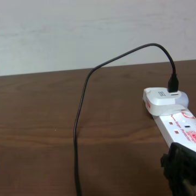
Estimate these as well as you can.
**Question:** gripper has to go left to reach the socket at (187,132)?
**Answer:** No

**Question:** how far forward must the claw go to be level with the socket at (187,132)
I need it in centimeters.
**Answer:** Around 16.4 cm

